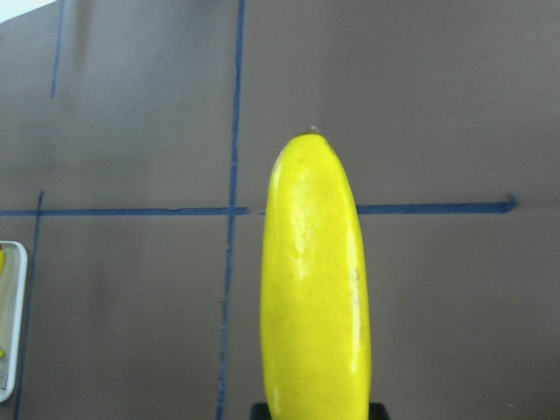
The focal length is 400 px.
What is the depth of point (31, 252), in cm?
69.0
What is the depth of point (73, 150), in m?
0.673
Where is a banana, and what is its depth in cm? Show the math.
Position in the image: (316, 341)
Edges: (262, 276), (365, 276)
Span in the image = 365 - 262 = 103 px
Actual span ≈ 3.5 cm
Depth = focal length · actual span / span in the image = 400 · 3.5 / 103 = 13.6 cm
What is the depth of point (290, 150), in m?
0.160
